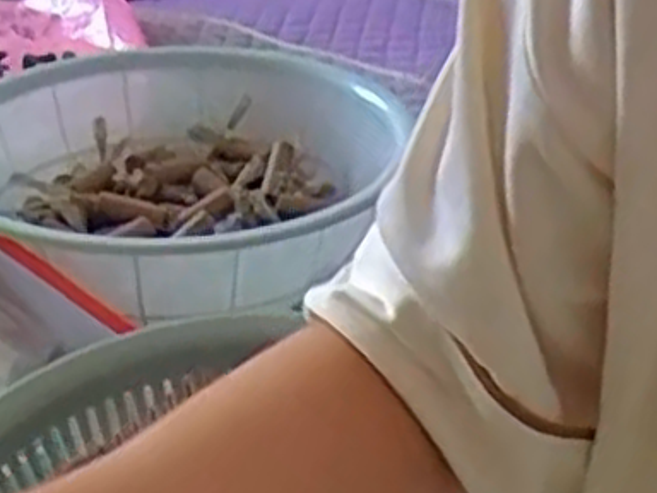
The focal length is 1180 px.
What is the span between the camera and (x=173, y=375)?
56.2 cm

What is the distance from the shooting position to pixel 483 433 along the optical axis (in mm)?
332

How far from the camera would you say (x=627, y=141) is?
0.27 meters

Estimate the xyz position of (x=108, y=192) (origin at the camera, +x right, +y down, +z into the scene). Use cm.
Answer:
(-15.6, -3.8, 83.1)

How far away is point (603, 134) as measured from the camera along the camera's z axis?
276 millimetres

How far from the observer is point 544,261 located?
0.991 ft

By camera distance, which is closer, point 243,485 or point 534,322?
point 243,485

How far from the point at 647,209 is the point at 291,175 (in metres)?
0.59

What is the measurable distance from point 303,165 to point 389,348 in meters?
0.54

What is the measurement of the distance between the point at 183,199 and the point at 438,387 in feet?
1.71

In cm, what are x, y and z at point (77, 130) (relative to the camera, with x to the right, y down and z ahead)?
(-19.2, -8.8, 89.5)

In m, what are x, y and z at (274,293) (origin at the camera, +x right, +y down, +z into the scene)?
(-0.033, 0.029, 0.719)

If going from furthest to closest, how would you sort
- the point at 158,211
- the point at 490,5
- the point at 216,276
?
1. the point at 158,211
2. the point at 216,276
3. the point at 490,5

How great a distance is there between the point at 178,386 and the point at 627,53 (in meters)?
0.35

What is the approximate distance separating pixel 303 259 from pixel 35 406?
0.23 m

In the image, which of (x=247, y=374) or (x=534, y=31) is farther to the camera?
(x=247, y=374)

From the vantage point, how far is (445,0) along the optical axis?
4.456ft

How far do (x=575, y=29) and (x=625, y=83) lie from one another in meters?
0.02

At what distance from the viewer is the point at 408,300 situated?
32.9cm

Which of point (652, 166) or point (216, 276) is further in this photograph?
point (216, 276)

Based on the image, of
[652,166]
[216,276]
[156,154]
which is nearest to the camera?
[652,166]

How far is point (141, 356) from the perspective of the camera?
21.83 inches

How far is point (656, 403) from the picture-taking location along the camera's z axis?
0.30 meters
